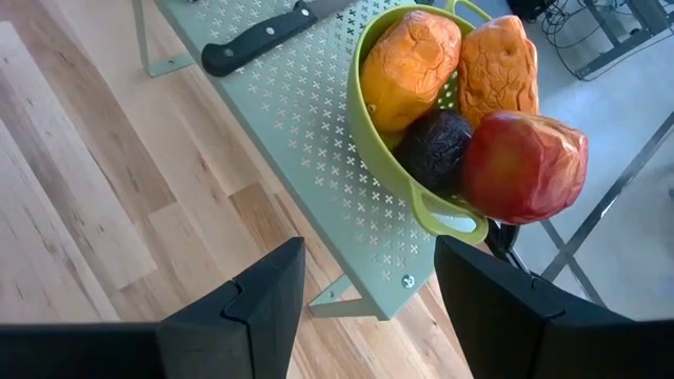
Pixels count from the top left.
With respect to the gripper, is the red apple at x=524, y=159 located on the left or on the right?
right
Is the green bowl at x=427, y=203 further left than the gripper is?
no
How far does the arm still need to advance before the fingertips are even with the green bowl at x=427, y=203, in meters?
about 0.078 m
